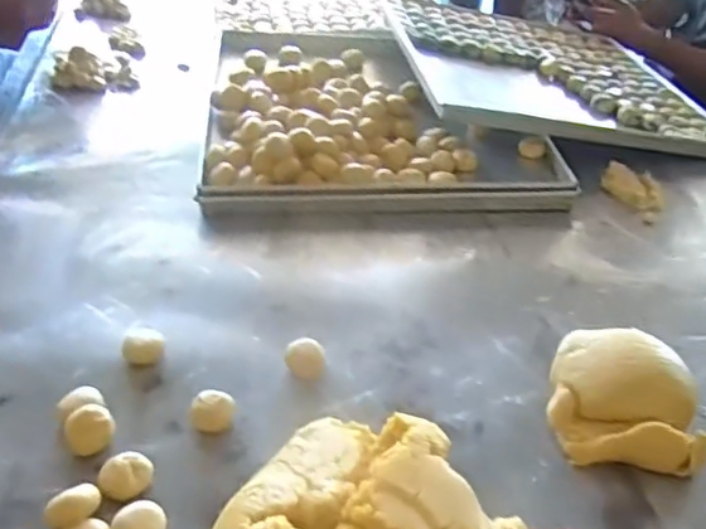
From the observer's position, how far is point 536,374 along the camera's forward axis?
69.8 centimetres

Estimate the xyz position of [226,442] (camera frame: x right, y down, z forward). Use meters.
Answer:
(-0.111, 0.156, 0.633)

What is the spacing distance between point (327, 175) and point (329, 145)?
4.5 centimetres

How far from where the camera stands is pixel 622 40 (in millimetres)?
1443

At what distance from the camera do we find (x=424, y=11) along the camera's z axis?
4.314 feet

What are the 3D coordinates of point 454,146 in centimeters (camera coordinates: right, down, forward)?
(14.4, -16.8, 102.9)

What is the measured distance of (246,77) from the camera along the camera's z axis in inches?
43.96

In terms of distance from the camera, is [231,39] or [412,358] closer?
[412,358]

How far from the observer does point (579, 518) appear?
571mm

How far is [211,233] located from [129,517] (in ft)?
1.364

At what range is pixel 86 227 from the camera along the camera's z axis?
2.889ft

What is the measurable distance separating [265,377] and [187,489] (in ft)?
0.454

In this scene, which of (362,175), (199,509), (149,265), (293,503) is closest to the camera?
(293,503)

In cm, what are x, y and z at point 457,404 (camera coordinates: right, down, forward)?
(9.6, 13.0, 66.7)

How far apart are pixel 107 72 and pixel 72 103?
7.7 cm

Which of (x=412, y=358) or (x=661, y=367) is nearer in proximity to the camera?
(x=661, y=367)

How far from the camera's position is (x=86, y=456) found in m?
0.600

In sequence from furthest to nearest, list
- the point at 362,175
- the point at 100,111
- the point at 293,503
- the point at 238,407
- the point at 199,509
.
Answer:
the point at 100,111 → the point at 362,175 → the point at 238,407 → the point at 199,509 → the point at 293,503

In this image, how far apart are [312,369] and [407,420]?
5.91 inches

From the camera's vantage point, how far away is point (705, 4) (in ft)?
5.016

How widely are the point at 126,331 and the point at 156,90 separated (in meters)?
0.623

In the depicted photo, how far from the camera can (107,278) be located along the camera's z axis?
0.798 metres

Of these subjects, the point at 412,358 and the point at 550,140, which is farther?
the point at 550,140
